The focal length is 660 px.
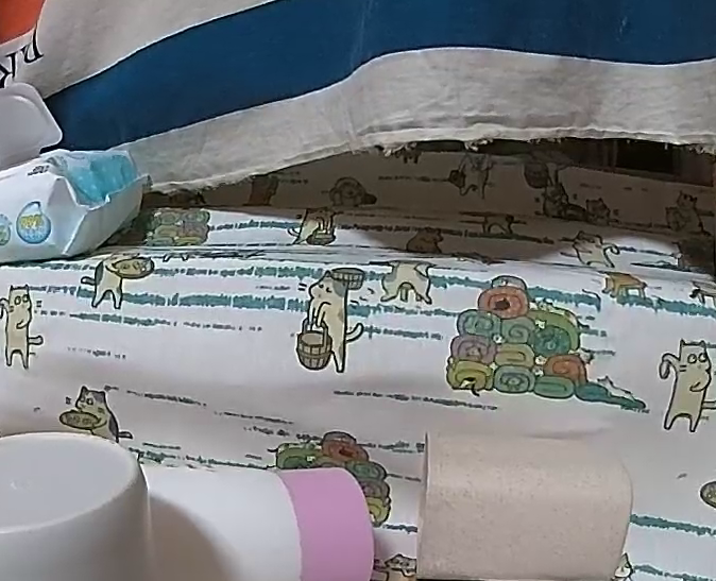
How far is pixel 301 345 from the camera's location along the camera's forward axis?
0.34m

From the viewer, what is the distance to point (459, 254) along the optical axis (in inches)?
15.63

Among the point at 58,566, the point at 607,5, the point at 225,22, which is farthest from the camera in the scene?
the point at 225,22

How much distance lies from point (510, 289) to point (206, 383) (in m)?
0.17

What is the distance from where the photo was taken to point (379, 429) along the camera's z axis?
347mm

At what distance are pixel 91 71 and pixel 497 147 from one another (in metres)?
0.30

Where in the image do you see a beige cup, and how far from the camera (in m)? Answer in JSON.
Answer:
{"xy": [523, 508], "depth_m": 0.285}

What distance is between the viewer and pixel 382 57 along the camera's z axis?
1.030 ft

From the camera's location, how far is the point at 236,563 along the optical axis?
0.23 m

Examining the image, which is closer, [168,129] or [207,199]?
[168,129]

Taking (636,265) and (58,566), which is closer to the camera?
(58,566)

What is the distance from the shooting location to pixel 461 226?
1.438 feet

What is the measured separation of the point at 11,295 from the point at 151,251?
0.10 meters

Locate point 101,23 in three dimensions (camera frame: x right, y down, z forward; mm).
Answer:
(-178, -198, 416)

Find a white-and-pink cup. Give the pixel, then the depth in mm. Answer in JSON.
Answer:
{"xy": [270, 547], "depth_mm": 234}

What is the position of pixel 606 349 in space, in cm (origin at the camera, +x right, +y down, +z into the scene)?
(13.0, 2.7, 32.3)

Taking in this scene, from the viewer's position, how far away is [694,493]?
328 mm

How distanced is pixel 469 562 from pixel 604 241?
23.7 cm

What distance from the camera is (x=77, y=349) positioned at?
360 mm
